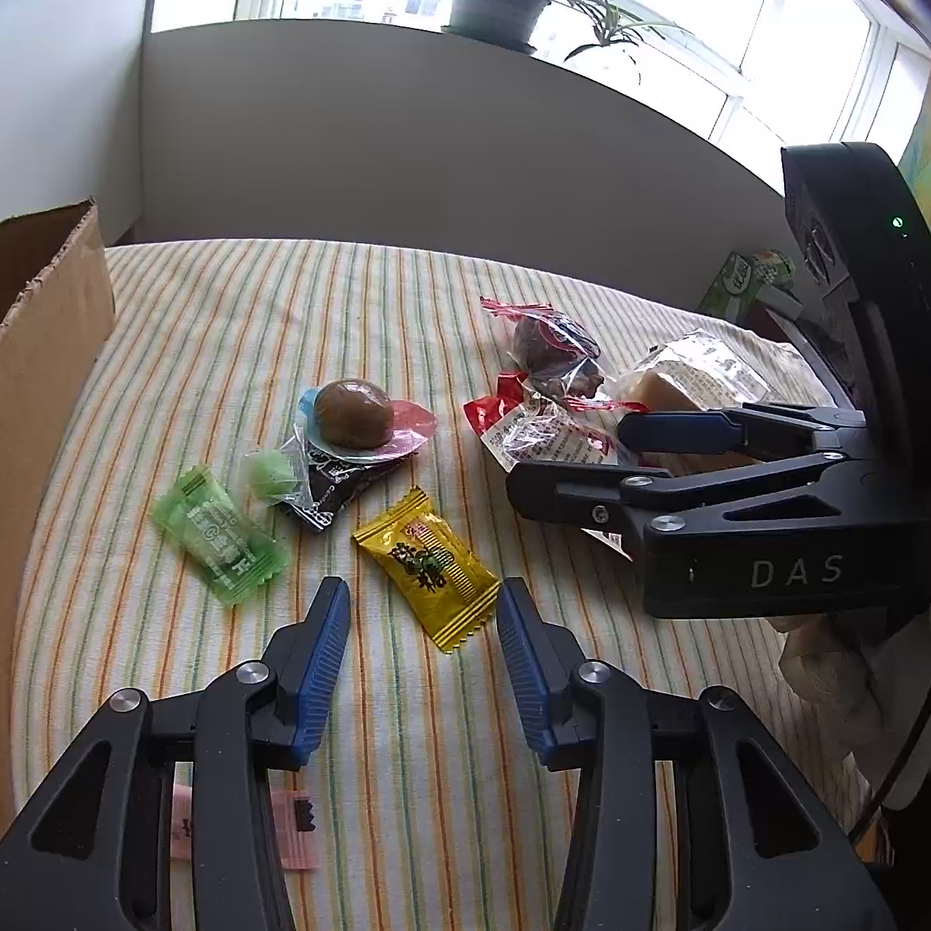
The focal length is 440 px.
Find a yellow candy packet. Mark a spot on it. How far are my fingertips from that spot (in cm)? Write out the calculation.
Where the fingertips would meet: at (423, 591), depth: about 13.1 cm
Yellow candy packet: at (450, 589), depth: about 12.6 cm
Forward = object depth - fingertip depth = 12.6 - 13.1 = -0.5 cm
Right of the fingertips: about 0.8 cm
Down from the fingertips: about -0.2 cm
Total distance = sqrt(forward^2 + right^2 + down^2) = sqrt((-0.5)^2 + 0.8^2 + (-0.2)^2) = 1.0 cm
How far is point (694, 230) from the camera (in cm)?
63.4
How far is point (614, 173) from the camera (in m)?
0.552
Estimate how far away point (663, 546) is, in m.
0.073
